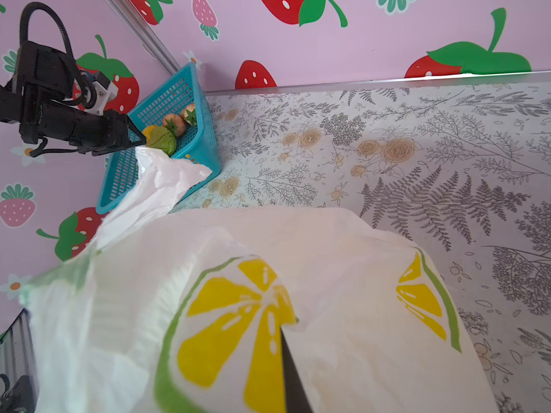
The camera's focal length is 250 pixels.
Prompt: What's the camera's distance to point (x=65, y=176)?
(A) 0.301 metres
(B) 0.633 metres
(C) 1.333 metres
(D) 2.804 metres
Response: B

Prompt: Find the distance between point (x=37, y=131) and point (x=533, y=172).
(A) 0.638 metres
(B) 0.436 metres
Response: A

Prompt: If you measured straight from point (x=81, y=30) to point (x=217, y=148) with a ruler, what would you get?
(A) 0.306 metres
(B) 0.451 metres
Response: B

Prompt: Quick one: point (x=246, y=194) nearer the lens than point (x=81, y=30)?
(A) No
(B) Yes
Response: B

Prompt: Estimate how far from the lens point (x=450, y=92) is.
(A) 0.179 metres
(B) 1.409 metres
(C) 0.356 metres
(D) 0.709 metres
Response: C

